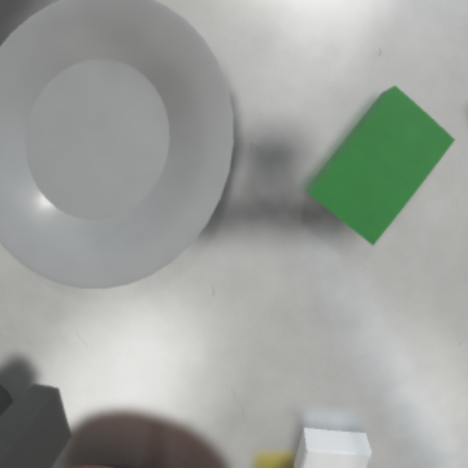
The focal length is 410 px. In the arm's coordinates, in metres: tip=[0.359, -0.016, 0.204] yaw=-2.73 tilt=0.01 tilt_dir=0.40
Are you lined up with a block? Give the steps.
Block: pixel (380, 164)
Going straight down, the gripper lands at: (271, 277)
Offset right in the image ≈ 0.049 m
Offset up in the image ≈ 0.058 m
Image right, in the arm's axes = (cos(yaw), sin(yaw)) = (cos(-2.73), sin(-2.73)) = (-0.916, -0.400)
Image up, in the arm's axes = (-sin(yaw), cos(yaw)) = (0.400, -0.916)
Move = offset right · image right + offset up · image up = 0.049 · (-0.916, -0.400) + 0.058 · (0.400, -0.916) = (-0.022, -0.073) m
New position = tip + move = (0.359, -0.016) + (-0.022, -0.073) = (0.337, -0.089) m
Distance to move = √((-0.022)² + (-0.073)²) = 0.076 m
Lined up (within 0.02 m)? 0.076 ≥ 0.02, so no
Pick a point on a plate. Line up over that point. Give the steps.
Plate: pixel (100, 141)
Going straight down, the gripper lands at: (271, 277)
Offset right in the image ≈ -0.085 m
Offset up in the image ≈ 0.072 m
Image right, in the arm's axes = (cos(yaw), sin(yaw)) = (cos(-2.73), sin(-2.73)) = (-0.916, -0.400)
Image up, in the arm's axes = (-sin(yaw), cos(yaw)) = (0.400, -0.916)
Move = offset right · image right + offset up · image up = -0.085 · (-0.916, -0.400) + 0.072 · (0.400, -0.916) = (0.107, -0.032) m
New position = tip + move = (0.359, -0.016) + (0.107, -0.032) = (0.466, -0.048) m
Distance to move = √(0.107² + (-0.032)²) = 0.112 m
Already lined up (within 0.02 m)? 0.112 ≥ 0.02, so no
